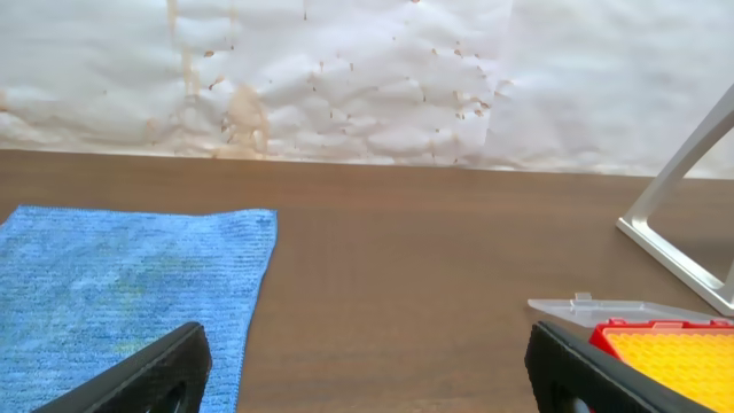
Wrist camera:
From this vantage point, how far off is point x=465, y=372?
11.3 inches.
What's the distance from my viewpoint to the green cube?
Not in view.
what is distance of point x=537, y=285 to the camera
15.1 inches.
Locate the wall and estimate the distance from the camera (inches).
x=367, y=80, 22.3 inches
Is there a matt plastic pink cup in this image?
No.
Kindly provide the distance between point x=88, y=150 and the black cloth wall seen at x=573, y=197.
No black cloth wall in this image.
